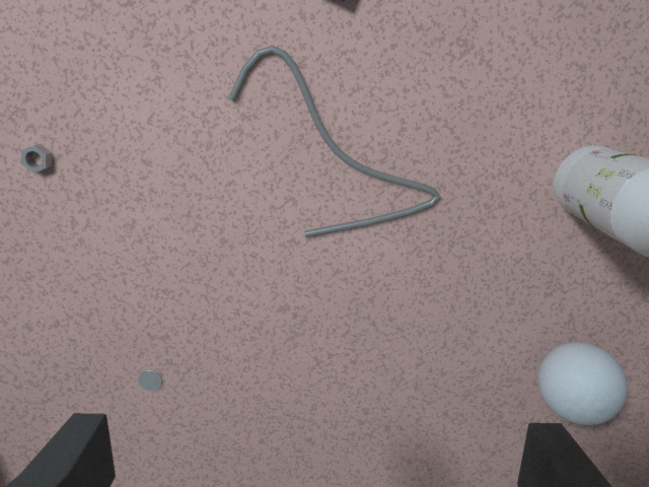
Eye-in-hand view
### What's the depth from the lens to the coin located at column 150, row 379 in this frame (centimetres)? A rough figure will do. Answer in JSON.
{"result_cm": 40}

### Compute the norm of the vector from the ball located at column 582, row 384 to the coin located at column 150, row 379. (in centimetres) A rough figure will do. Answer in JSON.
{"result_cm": 31}

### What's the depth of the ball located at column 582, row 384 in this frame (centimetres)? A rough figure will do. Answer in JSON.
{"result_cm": 34}

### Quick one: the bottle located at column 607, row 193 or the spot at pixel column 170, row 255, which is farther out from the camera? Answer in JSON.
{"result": "spot at pixel column 170, row 255"}

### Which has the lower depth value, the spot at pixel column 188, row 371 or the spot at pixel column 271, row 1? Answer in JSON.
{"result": "spot at pixel column 271, row 1"}

